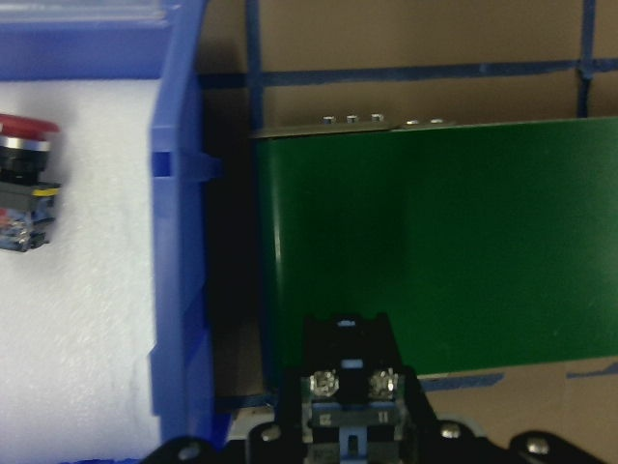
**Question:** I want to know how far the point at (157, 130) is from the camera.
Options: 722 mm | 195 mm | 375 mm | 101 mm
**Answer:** 195 mm

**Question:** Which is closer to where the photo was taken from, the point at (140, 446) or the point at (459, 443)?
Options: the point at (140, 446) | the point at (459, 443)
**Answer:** the point at (459, 443)

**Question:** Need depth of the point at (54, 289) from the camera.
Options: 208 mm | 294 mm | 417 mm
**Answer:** 294 mm

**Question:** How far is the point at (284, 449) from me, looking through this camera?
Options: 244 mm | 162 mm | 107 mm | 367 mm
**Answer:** 107 mm

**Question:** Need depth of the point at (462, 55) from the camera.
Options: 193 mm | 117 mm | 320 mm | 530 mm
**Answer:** 320 mm

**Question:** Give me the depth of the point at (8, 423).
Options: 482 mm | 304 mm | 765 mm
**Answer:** 304 mm

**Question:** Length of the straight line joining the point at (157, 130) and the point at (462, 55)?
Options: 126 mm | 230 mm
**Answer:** 230 mm

